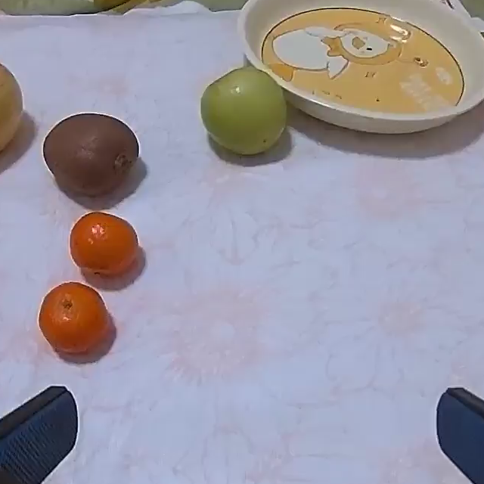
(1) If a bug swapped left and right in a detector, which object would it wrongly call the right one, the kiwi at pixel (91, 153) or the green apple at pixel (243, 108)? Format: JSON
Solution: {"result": "the kiwi"}
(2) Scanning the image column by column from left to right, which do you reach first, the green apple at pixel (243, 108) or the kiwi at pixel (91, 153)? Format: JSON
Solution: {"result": "the kiwi"}
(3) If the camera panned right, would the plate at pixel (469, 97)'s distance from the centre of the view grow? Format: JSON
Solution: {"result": "no"}
